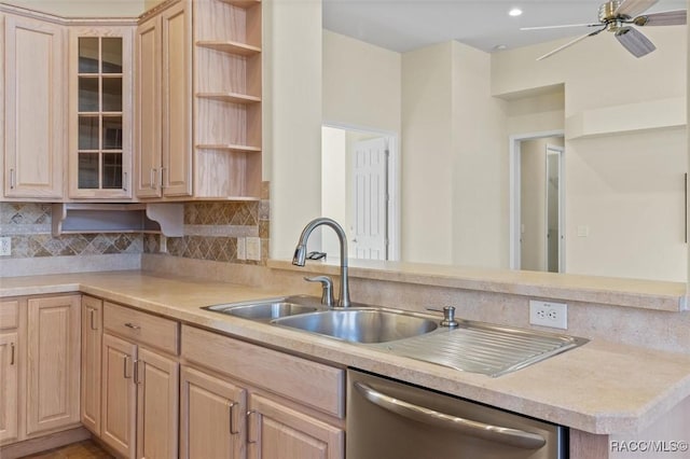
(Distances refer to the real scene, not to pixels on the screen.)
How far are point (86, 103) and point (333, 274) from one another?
198cm

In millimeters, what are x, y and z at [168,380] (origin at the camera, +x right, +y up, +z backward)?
(-717, -616, -2141)

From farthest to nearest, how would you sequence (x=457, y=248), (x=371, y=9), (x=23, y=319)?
(x=457, y=248), (x=371, y=9), (x=23, y=319)

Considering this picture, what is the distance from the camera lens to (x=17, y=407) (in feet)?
8.78

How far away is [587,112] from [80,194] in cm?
455

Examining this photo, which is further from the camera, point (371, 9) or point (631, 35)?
point (371, 9)

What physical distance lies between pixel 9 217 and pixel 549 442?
3.27 metres

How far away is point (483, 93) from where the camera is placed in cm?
585

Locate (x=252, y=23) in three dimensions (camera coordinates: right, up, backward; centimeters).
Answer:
(-49, 111, -282)

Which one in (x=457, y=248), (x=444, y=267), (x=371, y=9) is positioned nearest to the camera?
(x=444, y=267)

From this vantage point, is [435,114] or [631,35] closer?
[631,35]

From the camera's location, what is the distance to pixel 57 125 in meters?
3.09

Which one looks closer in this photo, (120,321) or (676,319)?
(676,319)

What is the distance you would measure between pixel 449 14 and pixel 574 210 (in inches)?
93.8

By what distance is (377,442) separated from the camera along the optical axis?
1354mm

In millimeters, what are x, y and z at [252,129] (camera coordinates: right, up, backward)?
(-497, 538, -2836)

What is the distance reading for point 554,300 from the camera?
162 cm

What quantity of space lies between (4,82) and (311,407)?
2.61 m

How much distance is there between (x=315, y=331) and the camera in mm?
2057

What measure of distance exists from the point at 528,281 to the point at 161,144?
2.14 metres

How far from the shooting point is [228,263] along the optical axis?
2.97 meters

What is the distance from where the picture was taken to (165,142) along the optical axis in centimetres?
290

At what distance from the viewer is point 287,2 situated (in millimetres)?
2768
